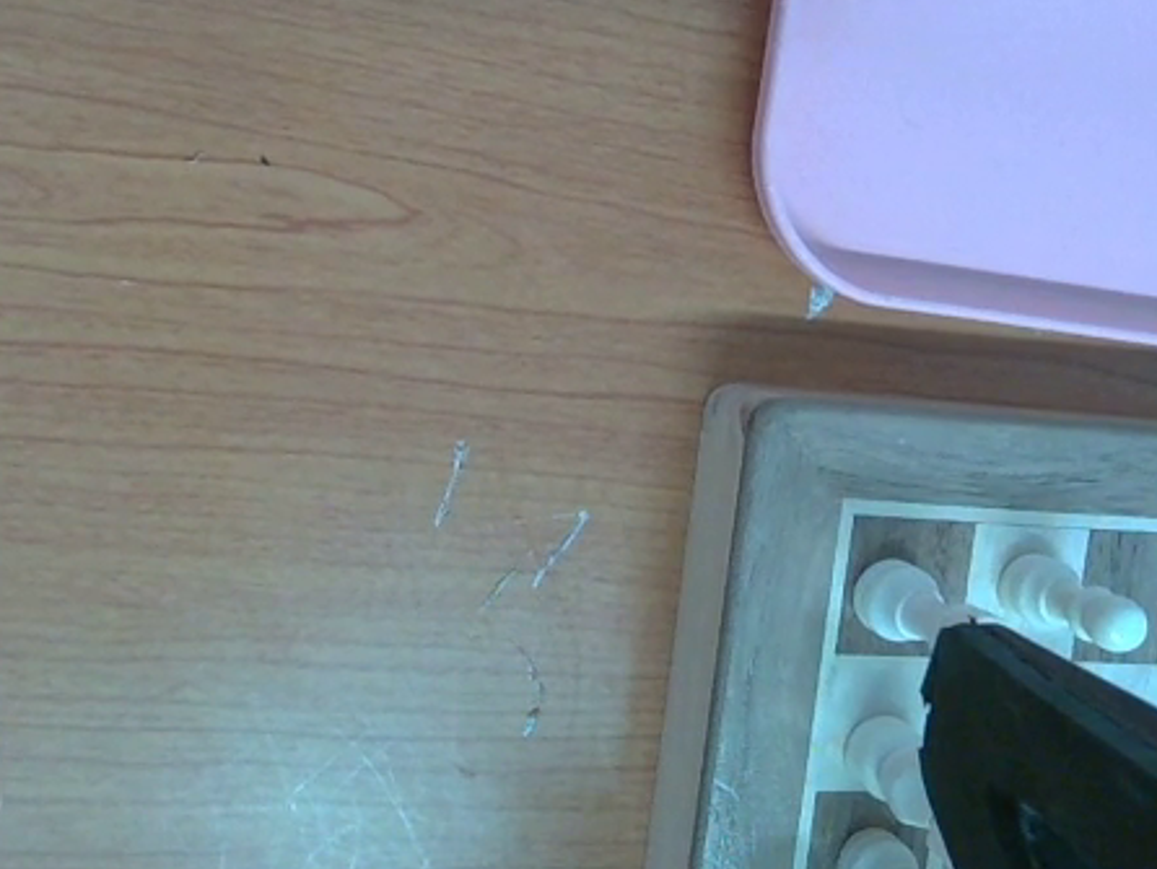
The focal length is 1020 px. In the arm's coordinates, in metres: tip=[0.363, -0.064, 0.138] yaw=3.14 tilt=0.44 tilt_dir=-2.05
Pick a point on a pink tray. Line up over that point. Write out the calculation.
Pink tray: at (1025, 110)
Spot straight below the gripper: (334, 455)
Offset right in the image ~ 0.164 m
Offset up in the image ~ 0.077 m
Image right, in the arm's axes = (cos(yaw), sin(yaw)) = (cos(3.14), sin(3.14)) = (-1.000, 0.002)
Image up, in the arm's axes = (-sin(yaw), cos(yaw)) = (-0.002, -1.000)
Move = offset right * image right + offset up * image up = 0.164 * (-1.000, 0.002) + 0.077 * (-0.002, -1.000) = (-0.164, -0.077) m
Target = tip + move = (0.363, -0.064) + (-0.164, -0.077) = (0.199, -0.141) m
Length of the move = sqrt((-0.164)**2 + (-0.077)**2) = 0.181 m
Lined up before the move (within 0.02 m)? 0.181 >= 0.02, so no
